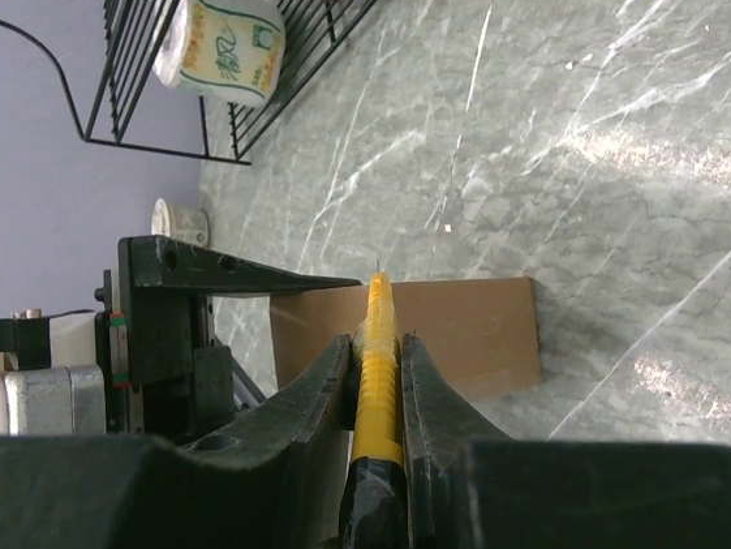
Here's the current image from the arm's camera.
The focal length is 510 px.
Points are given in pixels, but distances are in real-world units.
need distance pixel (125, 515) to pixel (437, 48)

The direct distance between pixel (125, 515) and pixel (437, 48) works out to 14.4 inches.

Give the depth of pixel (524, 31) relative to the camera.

The z-distance from the camera to pixel (524, 31) is 11.4 inches.

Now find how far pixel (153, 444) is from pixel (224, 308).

The segment joining pixel (224, 308) and pixel (153, 444) has a length of 26.2 inches.

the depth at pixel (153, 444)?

The estimated depth of pixel (153, 444) from the camera is 1.4 inches.

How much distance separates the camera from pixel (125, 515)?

The distance between the lens and pixel (125, 515) is 1.3 inches.

